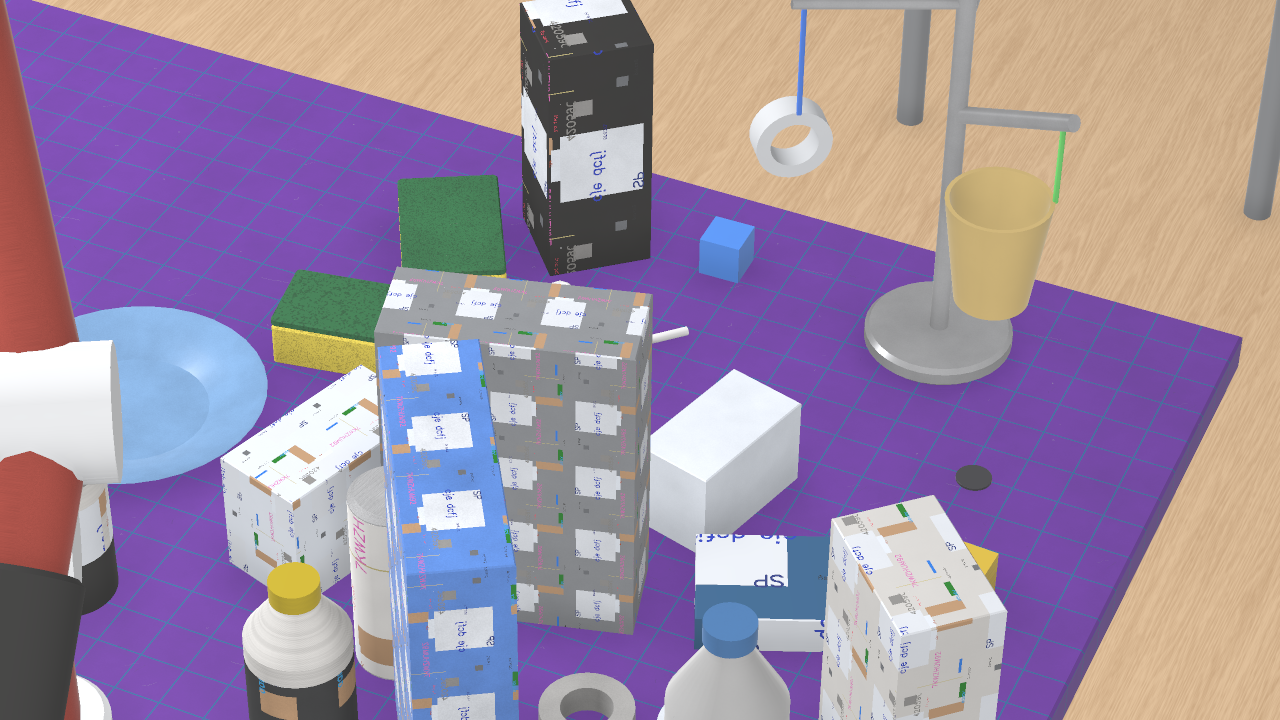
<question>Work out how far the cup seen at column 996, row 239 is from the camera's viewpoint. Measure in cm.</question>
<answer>211</answer>
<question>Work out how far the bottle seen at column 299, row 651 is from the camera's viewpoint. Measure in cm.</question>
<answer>191</answer>
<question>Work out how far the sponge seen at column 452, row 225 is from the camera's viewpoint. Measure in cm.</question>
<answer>233</answer>
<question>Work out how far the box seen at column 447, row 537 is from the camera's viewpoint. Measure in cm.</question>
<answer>173</answer>
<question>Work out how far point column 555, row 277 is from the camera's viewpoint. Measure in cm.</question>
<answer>234</answer>
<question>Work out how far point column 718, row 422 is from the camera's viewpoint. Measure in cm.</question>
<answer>212</answer>
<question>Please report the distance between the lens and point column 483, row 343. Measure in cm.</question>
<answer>194</answer>
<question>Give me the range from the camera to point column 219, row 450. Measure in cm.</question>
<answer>217</answer>
